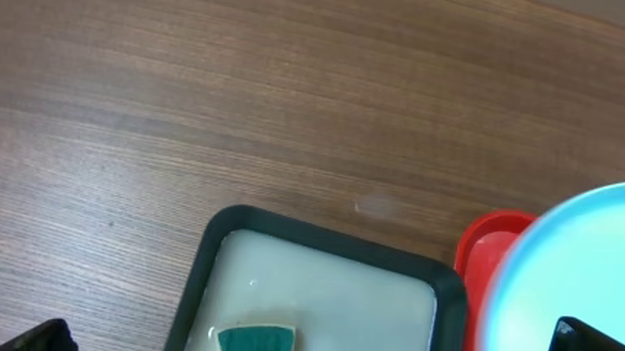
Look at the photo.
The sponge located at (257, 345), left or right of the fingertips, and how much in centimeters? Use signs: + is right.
-3.6

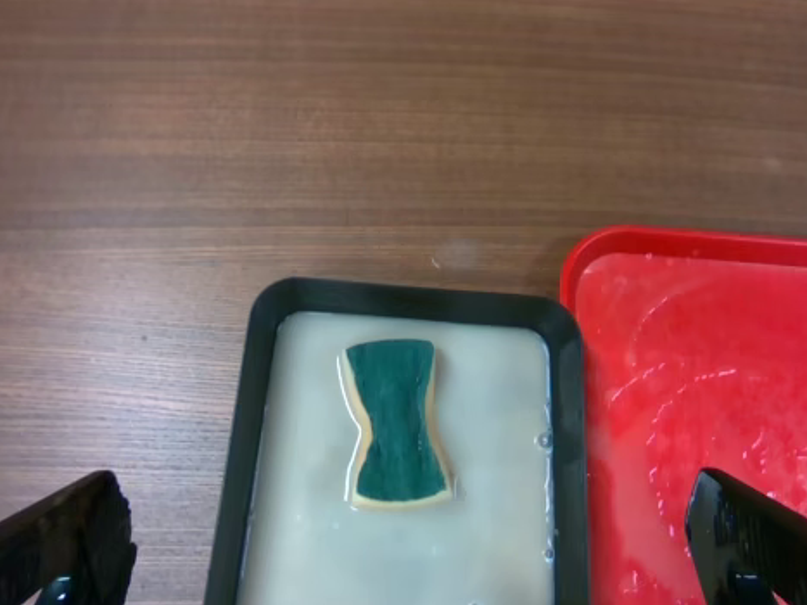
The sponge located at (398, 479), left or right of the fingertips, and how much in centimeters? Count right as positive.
-0.5

